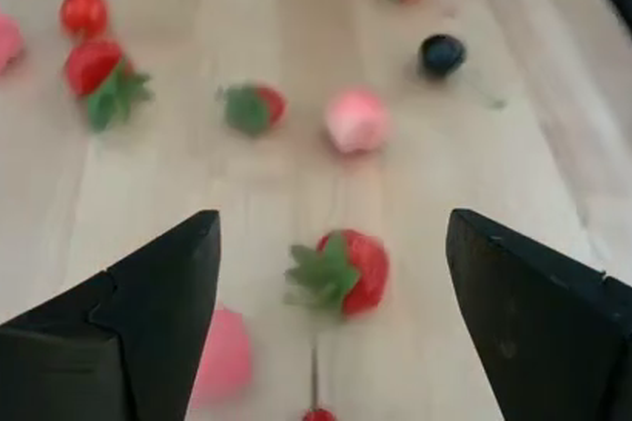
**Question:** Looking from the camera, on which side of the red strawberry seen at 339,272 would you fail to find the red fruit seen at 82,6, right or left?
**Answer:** right

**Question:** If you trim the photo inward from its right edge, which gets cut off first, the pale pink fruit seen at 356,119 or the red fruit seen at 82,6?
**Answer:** the pale pink fruit

